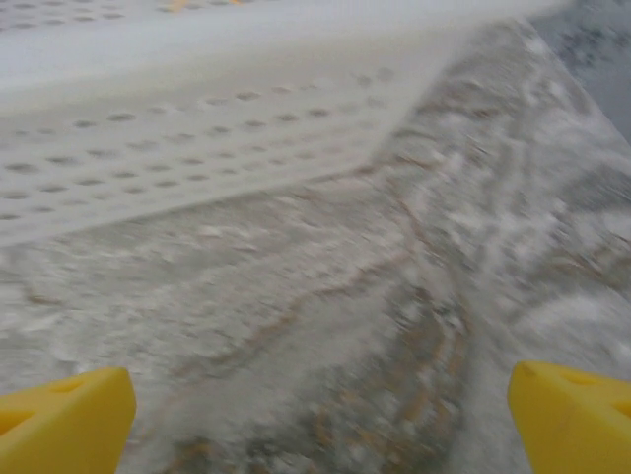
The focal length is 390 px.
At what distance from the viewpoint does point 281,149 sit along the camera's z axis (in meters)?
0.135

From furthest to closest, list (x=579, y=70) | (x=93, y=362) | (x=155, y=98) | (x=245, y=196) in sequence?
1. (x=579, y=70)
2. (x=245, y=196)
3. (x=93, y=362)
4. (x=155, y=98)

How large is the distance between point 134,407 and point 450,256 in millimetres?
132

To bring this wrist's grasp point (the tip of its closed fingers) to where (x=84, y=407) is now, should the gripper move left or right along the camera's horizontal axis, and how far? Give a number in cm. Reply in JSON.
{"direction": "left", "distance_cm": 4.8}

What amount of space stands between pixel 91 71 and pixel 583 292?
7.50 inches

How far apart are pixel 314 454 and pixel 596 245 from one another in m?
0.156

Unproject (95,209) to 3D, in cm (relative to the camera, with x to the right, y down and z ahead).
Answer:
(-8.2, -1.0, 14.1)

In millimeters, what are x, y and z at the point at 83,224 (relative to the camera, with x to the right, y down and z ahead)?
(-93, -5, 152)

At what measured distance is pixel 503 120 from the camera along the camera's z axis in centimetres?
21.4

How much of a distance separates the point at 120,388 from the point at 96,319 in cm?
6.9

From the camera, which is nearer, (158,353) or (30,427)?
(30,427)

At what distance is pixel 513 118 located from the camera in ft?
0.705

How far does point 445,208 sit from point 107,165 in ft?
0.462

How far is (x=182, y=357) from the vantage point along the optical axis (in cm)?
14.2

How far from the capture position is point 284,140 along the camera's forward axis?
128 millimetres

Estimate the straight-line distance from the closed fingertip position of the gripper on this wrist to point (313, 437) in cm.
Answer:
5.1

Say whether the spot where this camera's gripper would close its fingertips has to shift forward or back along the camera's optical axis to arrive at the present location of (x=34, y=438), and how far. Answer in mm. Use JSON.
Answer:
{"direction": "back", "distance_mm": 29}

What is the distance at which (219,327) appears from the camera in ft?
0.486

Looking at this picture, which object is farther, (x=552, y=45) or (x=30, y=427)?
(x=552, y=45)

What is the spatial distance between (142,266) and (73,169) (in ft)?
0.198

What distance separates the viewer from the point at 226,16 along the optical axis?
0.228 feet

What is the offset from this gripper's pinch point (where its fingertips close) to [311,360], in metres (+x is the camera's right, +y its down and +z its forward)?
(-0.003, 0.011, 0.051)

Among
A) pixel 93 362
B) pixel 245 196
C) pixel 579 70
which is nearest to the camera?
pixel 93 362

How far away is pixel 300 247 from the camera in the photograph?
16.7 centimetres

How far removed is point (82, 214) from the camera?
0.141m

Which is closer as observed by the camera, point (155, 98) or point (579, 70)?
point (155, 98)

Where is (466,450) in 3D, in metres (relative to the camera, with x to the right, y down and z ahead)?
(0.052, 0.074, 0.133)
